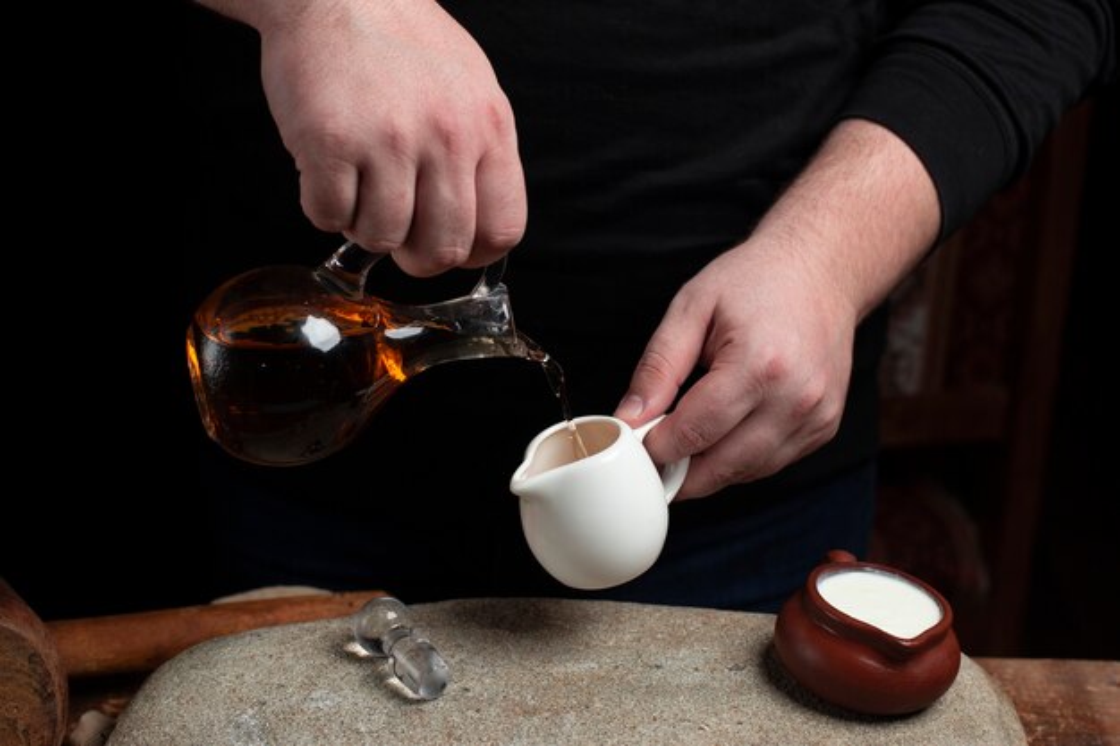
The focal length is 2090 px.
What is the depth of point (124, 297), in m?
1.242
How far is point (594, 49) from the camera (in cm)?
99.5
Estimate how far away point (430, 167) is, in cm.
81.1
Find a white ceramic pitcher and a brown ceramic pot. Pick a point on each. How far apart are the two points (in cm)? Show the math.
White ceramic pitcher: at (594, 501), depth ≈ 87.2 cm
Brown ceramic pot: at (865, 650), depth ≈ 88.4 cm
Gap across the image ≈ 13.1 cm
Depth gap = 88.4 − 87.2 = 1.2 cm
Straight-line distance = √(gap across the image² + depth gap²) = √(13.1² + 1.2²) = 13.2 cm
